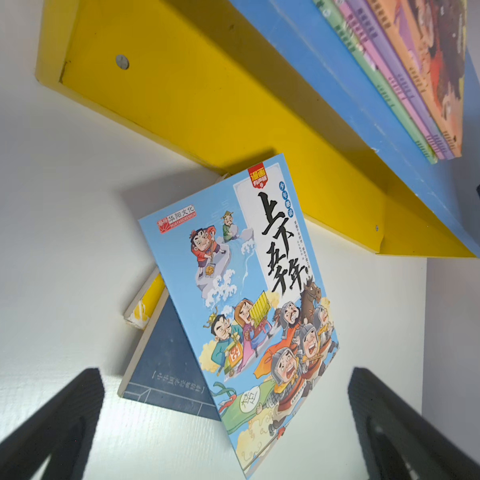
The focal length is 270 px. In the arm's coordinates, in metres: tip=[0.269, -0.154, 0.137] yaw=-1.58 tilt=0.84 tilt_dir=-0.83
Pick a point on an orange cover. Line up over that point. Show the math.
Orange cover: at (423, 25)
Spot straight below the gripper: (112, 314)
Gap right in the image ~ 0.114 m
Gap up in the image ~ 0.160 m
Image right, in the arm's axes = (cos(yaw), sin(yaw)) = (cos(-1.58), sin(-1.58)) = (-0.009, -1.000)
Image up, in the arm's axes = (-sin(yaw), cos(yaw)) = (1.000, -0.009)
Move = gap right * image right + gap up * image up = 0.114 * (-0.009, -1.000) + 0.160 * (1.000, -0.009) = (0.159, -0.115) m
Goal = tip + move = (0.269, -0.154) + (0.159, -0.115) = (0.428, -0.269) m
Length of the move = sqrt(0.159**2 + (-0.115)**2) = 0.196 m
Already lined up (within 0.02 m)? 0.196 >= 0.02, so no
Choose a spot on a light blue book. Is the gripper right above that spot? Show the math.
Light blue book: at (229, 241)
Spot straight below the gripper: (112, 314)
Gap right in the image ~ 0.086 m
Gap up in the image ~ 0.051 m
Image right, in the arm's axes = (cos(yaw), sin(yaw)) = (cos(-1.58), sin(-1.58)) = (-0.009, -1.000)
Image up, in the arm's axes = (-sin(yaw), cos(yaw)) = (1.000, -0.009)
Move = gap right * image right + gap up * image up = 0.086 * (-0.009, -1.000) + 0.051 * (1.000, -0.009) = (0.050, -0.086) m
Goal = tip + move = (0.269, -0.154) + (0.050, -0.086) = (0.319, -0.240) m
Length of the move = sqrt(0.050**2 + (-0.086)**2) = 0.099 m
Lined up (within 0.02 m)? 0.099 >= 0.02, so no
